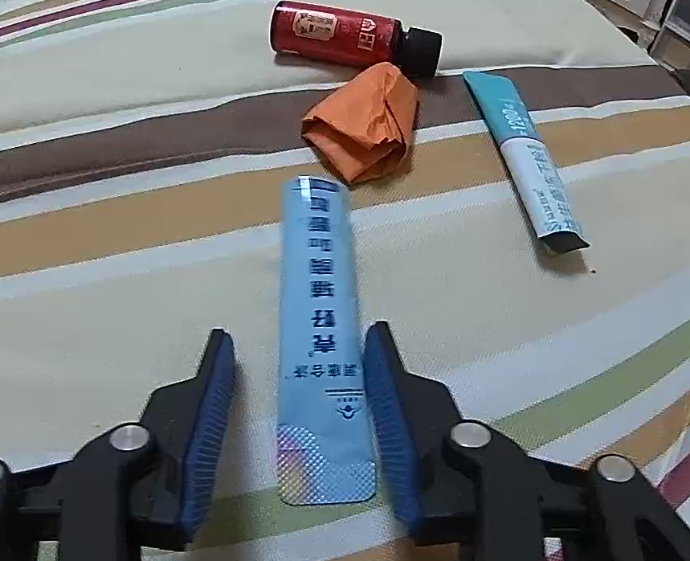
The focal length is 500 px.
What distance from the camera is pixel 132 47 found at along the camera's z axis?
0.20 meters

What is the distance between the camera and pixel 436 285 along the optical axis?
145 millimetres

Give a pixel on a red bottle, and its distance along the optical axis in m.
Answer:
(349, 36), 0.182 m

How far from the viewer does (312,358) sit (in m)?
0.12

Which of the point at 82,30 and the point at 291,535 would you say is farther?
the point at 82,30

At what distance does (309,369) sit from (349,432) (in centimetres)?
1.9

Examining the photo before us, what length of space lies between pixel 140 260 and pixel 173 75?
0.305 ft

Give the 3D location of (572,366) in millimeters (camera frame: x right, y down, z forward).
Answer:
(68, 27, 135)

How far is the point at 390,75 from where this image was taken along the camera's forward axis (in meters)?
0.17

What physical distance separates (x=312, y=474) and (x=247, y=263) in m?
0.06

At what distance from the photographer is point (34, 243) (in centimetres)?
13.7

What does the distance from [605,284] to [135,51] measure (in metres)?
0.22

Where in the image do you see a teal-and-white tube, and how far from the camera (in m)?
(525, 165), 0.162 m

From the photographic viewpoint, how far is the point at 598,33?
0.801ft

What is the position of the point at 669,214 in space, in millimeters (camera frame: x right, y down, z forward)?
(135, -22, 171)

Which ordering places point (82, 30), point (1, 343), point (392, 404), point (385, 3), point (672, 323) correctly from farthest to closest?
point (385, 3)
point (82, 30)
point (672, 323)
point (1, 343)
point (392, 404)

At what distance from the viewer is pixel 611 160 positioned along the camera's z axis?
7.21 inches

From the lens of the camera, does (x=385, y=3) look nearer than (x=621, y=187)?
No

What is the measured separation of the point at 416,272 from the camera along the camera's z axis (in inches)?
5.79

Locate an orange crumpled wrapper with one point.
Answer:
[361, 124]

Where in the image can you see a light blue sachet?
(322, 341)
